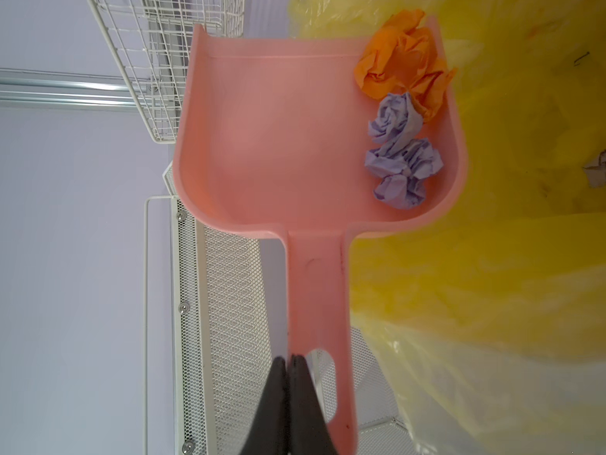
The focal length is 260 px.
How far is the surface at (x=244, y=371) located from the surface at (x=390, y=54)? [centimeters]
33.5
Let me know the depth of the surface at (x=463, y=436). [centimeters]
8.7
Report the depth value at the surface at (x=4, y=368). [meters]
0.286
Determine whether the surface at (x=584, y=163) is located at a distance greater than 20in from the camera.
no
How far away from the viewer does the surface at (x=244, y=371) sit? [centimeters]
32.5
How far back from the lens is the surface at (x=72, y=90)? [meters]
0.372
